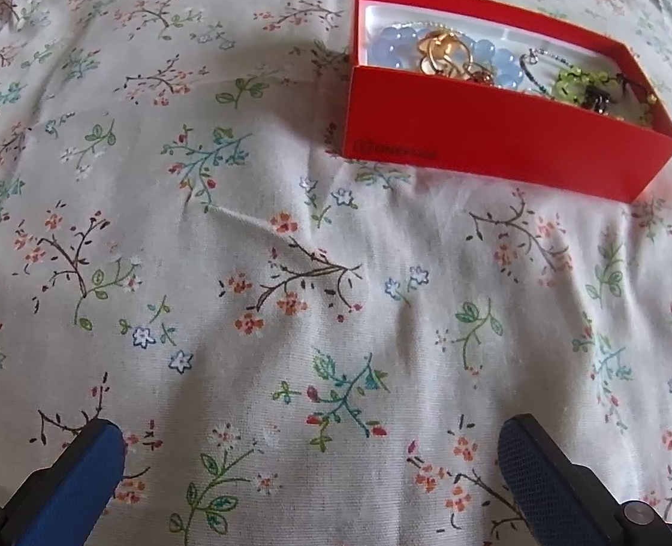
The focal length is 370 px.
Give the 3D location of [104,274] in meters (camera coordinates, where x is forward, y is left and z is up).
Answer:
(0.170, 0.104, 0.000)

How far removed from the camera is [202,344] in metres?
0.162

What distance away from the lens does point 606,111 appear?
197 mm

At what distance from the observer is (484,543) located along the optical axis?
134mm

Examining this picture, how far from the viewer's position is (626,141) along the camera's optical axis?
0.591ft

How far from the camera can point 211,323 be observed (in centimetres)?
16.6

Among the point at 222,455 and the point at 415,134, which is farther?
the point at 415,134

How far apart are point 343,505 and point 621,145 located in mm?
220

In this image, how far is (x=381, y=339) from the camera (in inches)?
6.68

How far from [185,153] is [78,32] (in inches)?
7.42

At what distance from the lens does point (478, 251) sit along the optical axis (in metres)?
0.193

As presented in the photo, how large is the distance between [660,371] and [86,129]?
0.345 metres

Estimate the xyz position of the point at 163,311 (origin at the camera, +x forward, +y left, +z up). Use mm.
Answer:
(166, 71, -16)

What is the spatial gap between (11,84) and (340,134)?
0.863ft

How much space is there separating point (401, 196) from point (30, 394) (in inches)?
7.68

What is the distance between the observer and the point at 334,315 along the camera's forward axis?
17.3cm

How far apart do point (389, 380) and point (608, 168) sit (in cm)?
17.0

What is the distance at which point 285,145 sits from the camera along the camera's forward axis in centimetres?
20.6

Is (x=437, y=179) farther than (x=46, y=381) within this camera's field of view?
Yes

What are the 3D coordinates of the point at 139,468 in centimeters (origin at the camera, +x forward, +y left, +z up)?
(13.7, 7.4, -7.5)

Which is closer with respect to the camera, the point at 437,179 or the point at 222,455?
the point at 222,455
